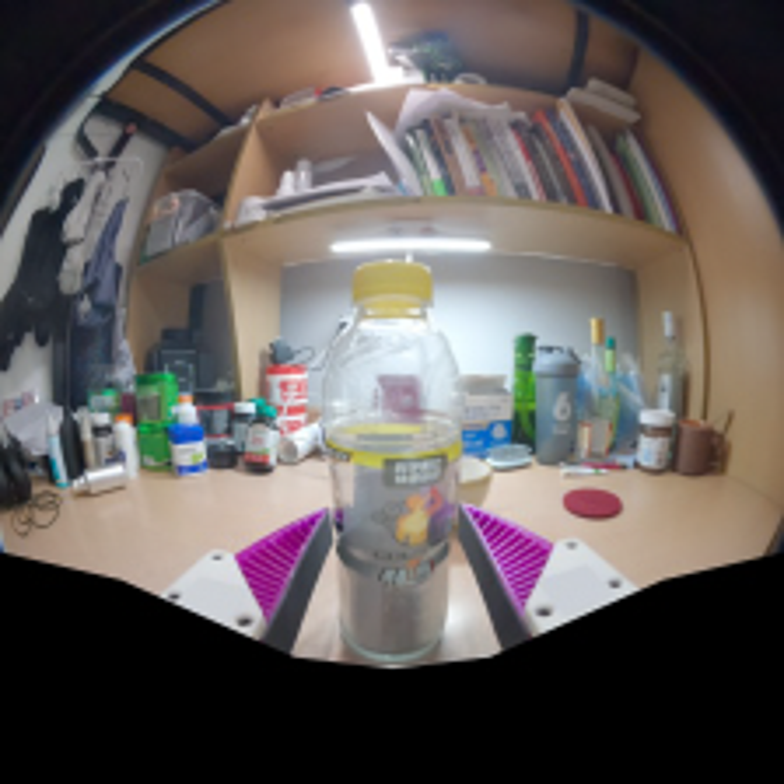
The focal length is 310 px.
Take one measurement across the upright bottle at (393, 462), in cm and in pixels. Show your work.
True size ≈ 5.8 cm
Edge pixels: (330, 462), (456, 462)
Size in pixels = 456 - 330 = 126 px
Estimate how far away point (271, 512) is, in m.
0.348
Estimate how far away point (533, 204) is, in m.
0.410
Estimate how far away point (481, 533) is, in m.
0.112
